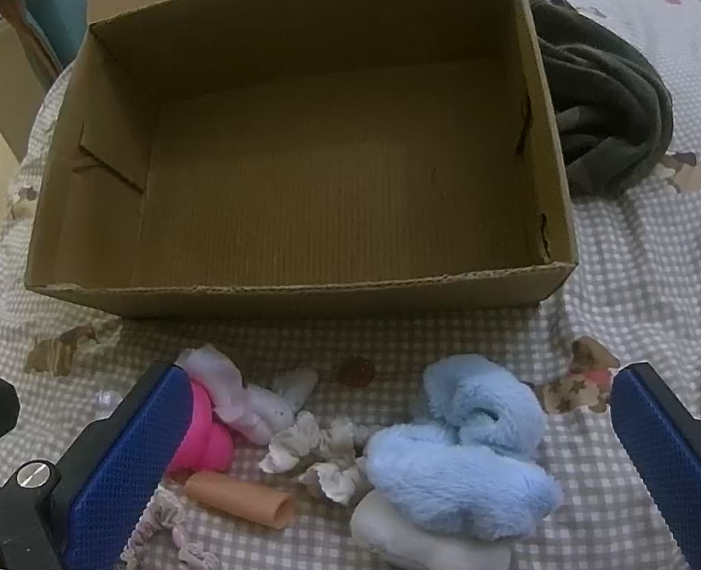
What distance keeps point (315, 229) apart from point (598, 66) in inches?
8.63

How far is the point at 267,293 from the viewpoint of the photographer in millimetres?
215

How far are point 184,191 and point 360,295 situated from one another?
0.638ft

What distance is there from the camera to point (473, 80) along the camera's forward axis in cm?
31.3

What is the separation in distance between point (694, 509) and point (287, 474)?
0.624 feet

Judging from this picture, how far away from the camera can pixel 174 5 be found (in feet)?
0.869

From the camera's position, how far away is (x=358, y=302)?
0.770ft

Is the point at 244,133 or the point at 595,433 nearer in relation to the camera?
the point at 595,433

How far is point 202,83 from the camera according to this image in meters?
0.350

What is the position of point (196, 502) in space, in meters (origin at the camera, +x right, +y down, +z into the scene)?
(-0.076, 0.107, 0.224)

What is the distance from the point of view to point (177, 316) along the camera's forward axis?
0.972 ft

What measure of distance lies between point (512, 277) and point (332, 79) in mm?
217

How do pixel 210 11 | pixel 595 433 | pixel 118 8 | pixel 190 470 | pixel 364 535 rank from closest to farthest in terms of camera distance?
pixel 364 535
pixel 595 433
pixel 190 470
pixel 210 11
pixel 118 8

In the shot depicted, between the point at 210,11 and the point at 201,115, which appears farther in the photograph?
the point at 201,115

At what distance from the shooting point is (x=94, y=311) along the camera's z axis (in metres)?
0.331

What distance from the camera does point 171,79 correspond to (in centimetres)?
34.1

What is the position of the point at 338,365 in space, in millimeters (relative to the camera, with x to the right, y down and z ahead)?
(-7, 46, 283)

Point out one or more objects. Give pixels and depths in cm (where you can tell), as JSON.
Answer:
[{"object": "white plush", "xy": [253, 395], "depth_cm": 24.6}, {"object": "pink round lid", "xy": [200, 436]}, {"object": "dark grey garment", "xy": [604, 116], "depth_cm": 29.3}, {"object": "empty open cardboard box", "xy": [294, 288], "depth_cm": 20.6}, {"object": "peach tube", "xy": [241, 501], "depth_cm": 20.8}]
